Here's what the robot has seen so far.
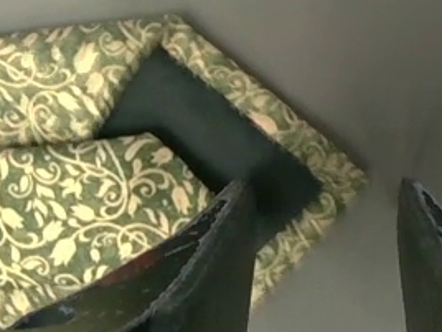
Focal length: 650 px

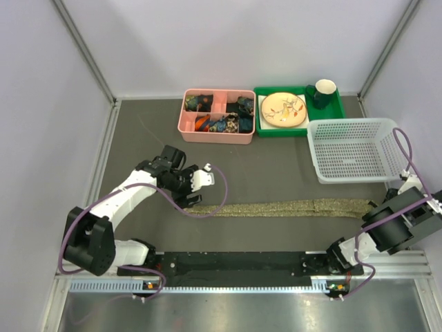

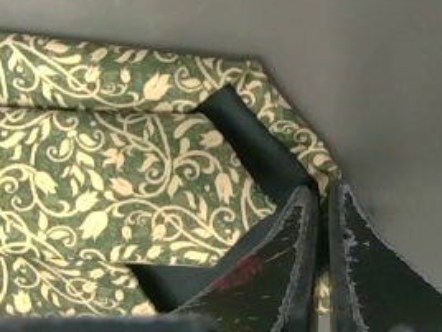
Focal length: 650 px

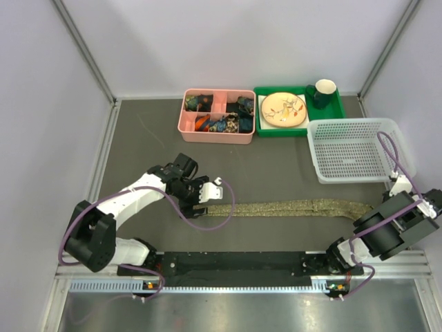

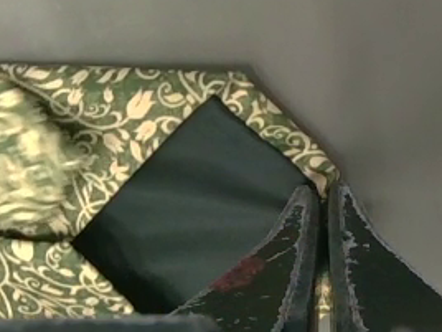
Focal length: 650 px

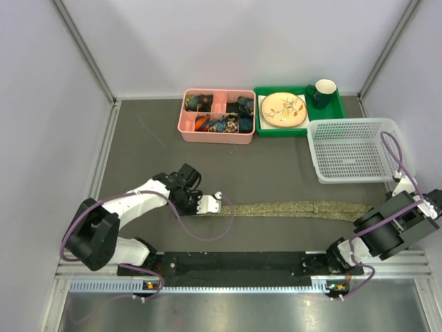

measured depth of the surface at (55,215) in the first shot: 15.2 centimetres
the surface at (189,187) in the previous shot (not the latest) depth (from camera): 16.1 centimetres
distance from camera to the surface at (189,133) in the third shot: 15.2 centimetres
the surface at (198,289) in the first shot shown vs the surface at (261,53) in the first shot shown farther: the surface at (261,53) in the first shot shown
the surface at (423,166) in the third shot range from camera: 15.1 centimetres
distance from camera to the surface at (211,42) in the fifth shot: 15.0 centimetres
